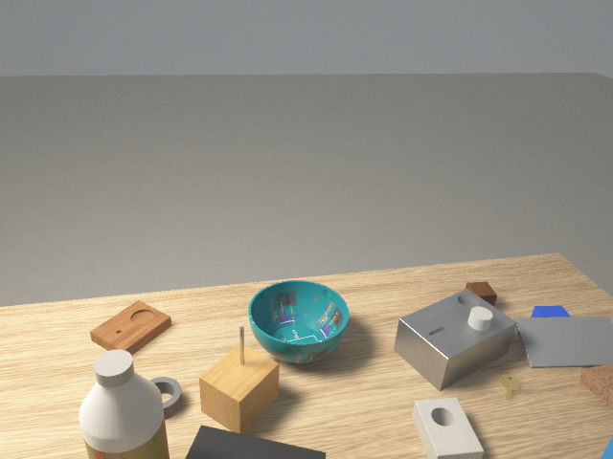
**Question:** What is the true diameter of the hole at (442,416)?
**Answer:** Approximately 25 mm

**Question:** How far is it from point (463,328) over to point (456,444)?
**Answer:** Approximately 157 mm

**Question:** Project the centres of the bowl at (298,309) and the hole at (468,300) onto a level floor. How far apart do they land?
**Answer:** Approximately 234 mm

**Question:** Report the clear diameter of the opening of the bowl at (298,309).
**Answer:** Approximately 123 mm

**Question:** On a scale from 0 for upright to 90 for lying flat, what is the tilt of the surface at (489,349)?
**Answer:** Approximately 0 deg

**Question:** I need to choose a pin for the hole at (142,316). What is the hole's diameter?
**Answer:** Approximately 31 mm

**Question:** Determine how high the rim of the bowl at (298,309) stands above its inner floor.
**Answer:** Approximately 56 mm

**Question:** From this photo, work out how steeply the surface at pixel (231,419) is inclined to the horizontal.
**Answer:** Approximately 90 deg

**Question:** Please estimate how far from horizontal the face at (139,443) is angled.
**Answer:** Approximately 90 deg

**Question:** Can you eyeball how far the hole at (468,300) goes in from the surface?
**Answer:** Approximately 10 mm

